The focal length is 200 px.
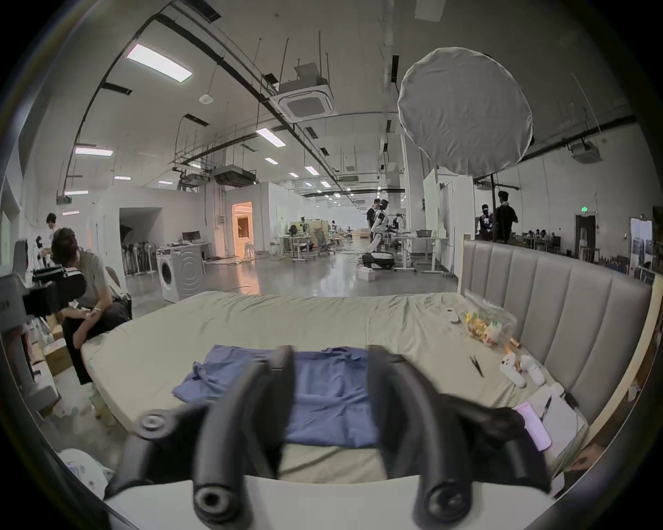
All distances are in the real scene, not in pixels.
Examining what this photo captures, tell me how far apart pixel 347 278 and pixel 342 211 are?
4490mm

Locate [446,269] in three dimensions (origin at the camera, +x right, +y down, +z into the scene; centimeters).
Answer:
(237.8, 9.4, 362.6)

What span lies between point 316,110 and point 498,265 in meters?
3.810

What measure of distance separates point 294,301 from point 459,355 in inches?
36.52

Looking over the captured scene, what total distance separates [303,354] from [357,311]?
0.442 meters

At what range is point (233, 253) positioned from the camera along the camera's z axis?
7.220 metres

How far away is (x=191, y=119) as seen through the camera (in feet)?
13.667

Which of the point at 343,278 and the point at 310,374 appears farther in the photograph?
the point at 343,278

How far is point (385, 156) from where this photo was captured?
659.2cm

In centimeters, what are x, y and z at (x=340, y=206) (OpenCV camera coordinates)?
(33.4, -230.3, 741.9)

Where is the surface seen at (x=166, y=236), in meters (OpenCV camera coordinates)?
(-5.726, -0.993, 5.167)

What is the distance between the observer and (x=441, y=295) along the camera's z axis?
1.093 meters

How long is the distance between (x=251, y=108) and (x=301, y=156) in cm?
297.9

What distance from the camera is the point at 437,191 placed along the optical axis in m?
3.518

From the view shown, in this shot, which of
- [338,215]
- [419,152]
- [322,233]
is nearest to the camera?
[419,152]

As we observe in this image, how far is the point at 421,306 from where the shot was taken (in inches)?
38.43

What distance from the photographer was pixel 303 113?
2964mm

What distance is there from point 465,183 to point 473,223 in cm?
62.4

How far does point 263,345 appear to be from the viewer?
68.8 centimetres

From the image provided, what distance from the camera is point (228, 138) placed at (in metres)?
5.746

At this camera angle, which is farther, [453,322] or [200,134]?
[200,134]

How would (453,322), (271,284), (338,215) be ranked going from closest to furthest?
1. (453,322)
2. (271,284)
3. (338,215)

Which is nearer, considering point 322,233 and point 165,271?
point 165,271
